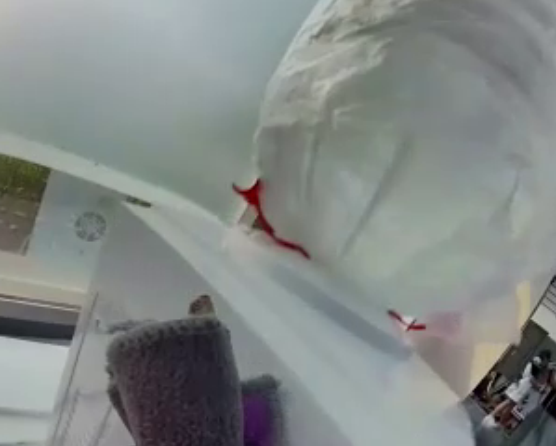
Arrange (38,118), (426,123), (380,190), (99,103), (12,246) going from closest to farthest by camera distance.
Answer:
(426,123) < (380,190) < (38,118) < (99,103) < (12,246)

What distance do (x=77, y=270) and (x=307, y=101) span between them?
1.065 meters

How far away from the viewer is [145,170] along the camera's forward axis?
620 mm

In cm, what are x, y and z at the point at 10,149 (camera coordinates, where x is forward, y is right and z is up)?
(40.9, -49.3, 18.5)

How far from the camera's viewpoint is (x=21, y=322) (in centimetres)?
42.6

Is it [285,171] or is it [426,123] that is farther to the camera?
[285,171]

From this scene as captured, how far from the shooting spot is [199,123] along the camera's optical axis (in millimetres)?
689

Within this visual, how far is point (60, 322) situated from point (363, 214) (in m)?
0.673

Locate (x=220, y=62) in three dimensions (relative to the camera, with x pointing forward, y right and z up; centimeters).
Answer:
(67.4, -12.0, 39.5)

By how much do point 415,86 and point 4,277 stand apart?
2.844 ft

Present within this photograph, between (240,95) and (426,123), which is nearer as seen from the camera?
(426,123)

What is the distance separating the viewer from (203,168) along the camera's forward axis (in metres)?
0.727

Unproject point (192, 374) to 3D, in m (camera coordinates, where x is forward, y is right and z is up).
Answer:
(0.062, -0.021, -0.038)

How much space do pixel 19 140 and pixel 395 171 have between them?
62.9 cm

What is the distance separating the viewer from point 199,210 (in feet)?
2.461

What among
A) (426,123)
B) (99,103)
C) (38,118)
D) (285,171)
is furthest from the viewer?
(99,103)

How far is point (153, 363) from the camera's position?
0.062 m

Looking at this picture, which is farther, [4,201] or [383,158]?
[4,201]

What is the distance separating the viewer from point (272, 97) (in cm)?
22.5

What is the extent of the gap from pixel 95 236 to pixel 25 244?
10.36 inches

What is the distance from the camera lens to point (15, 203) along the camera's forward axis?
694 millimetres

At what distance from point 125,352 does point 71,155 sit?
0.601 m

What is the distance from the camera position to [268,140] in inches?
8.44
